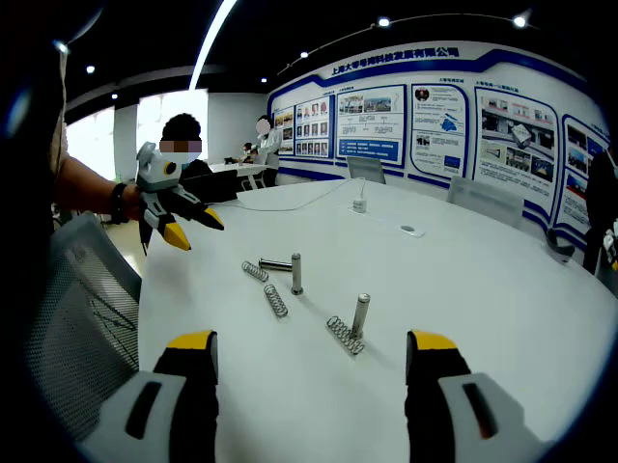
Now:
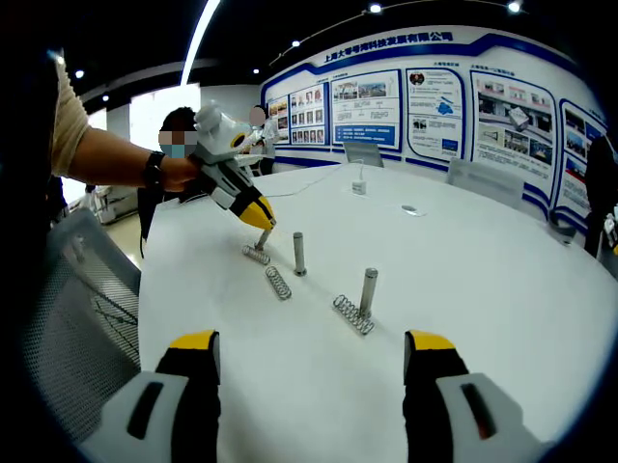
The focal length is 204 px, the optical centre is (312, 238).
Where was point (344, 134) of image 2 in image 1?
[348, 148]
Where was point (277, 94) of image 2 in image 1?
[284, 104]
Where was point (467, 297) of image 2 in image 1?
[459, 320]
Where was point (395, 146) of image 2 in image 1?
[398, 161]
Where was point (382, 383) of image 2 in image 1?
[369, 401]
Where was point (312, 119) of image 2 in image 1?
[317, 131]
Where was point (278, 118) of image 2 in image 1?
[283, 128]
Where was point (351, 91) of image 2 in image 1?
[357, 105]
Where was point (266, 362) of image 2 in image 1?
[260, 376]
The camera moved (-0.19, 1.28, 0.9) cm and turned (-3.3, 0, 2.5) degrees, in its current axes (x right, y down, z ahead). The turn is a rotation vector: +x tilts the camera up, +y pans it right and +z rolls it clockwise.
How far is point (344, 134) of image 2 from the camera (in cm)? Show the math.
Match in image 1: (348, 148)
Lens distortion: too large to triangulate
Depth by eye ≈ 260.4 cm
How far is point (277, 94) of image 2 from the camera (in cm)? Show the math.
Match in image 1: (284, 104)
Lens distortion: too large to triangulate
Depth by eye ≈ 346.1 cm
